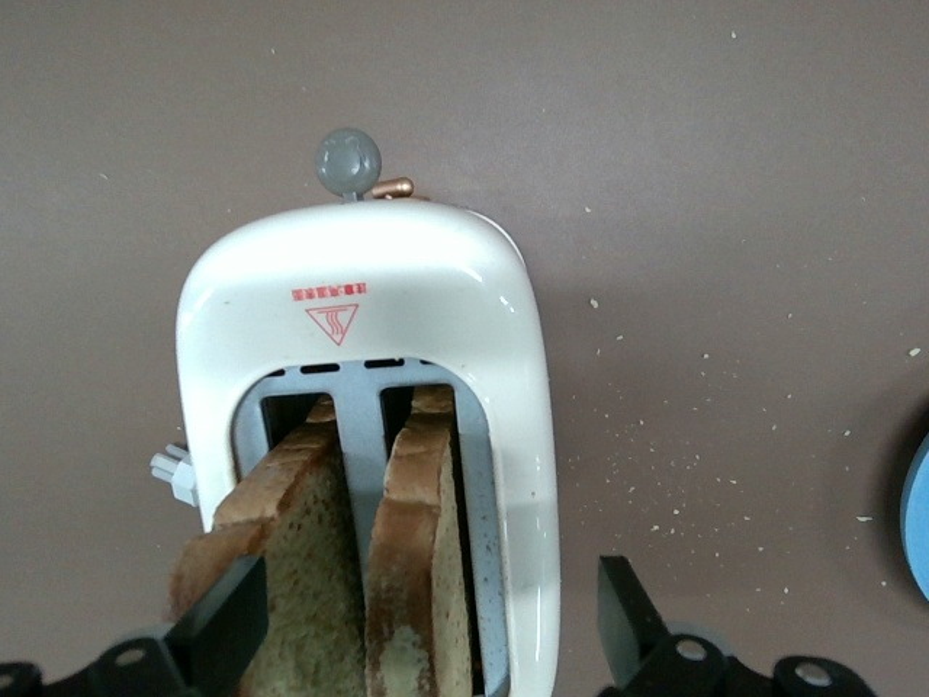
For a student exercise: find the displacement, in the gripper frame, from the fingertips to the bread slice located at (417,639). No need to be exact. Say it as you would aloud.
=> Zero centimetres to the left, then zero centimetres down, then three centimetres back.
